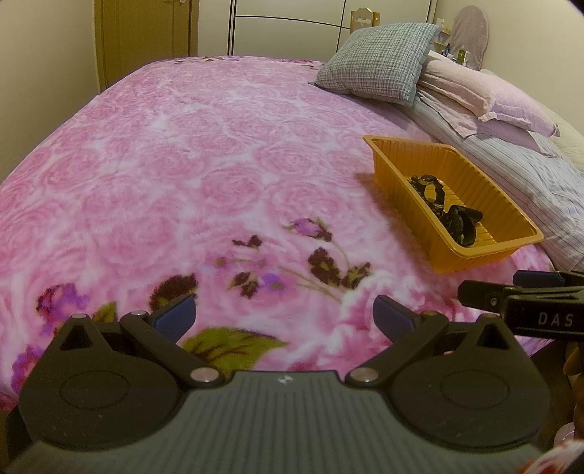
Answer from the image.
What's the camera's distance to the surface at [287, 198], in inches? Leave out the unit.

13.6

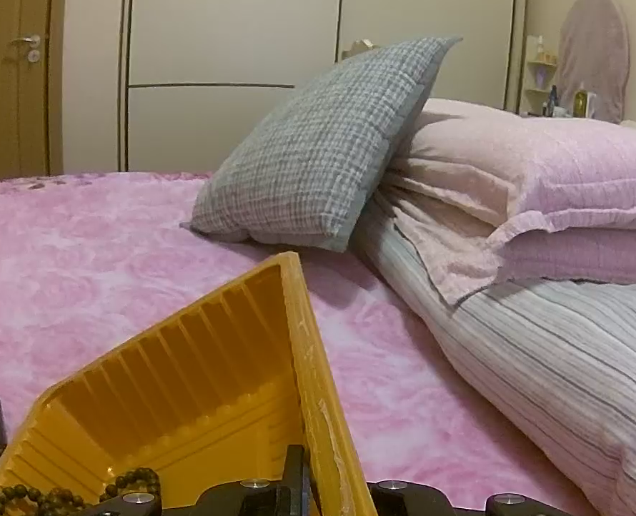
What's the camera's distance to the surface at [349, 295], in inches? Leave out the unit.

25.6

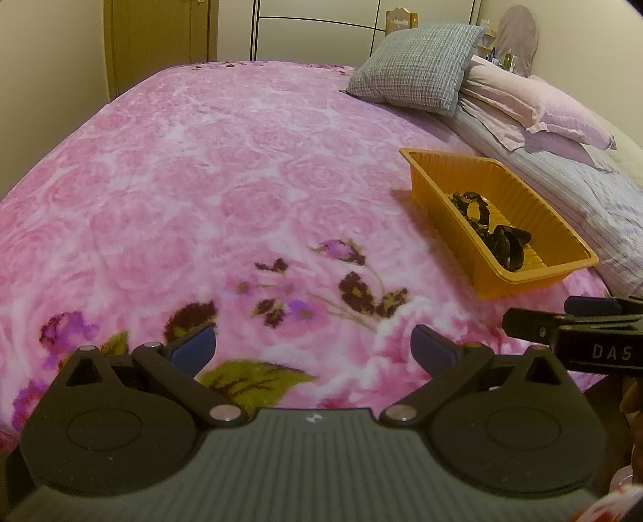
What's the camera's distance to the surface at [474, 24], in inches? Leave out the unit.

66.2

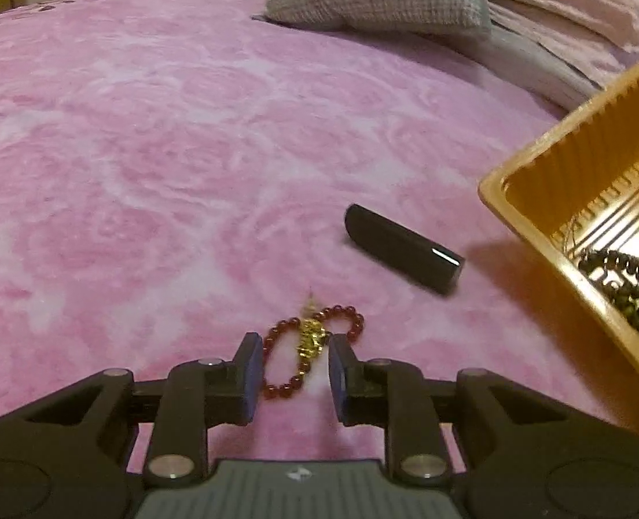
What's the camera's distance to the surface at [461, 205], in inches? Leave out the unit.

11.9

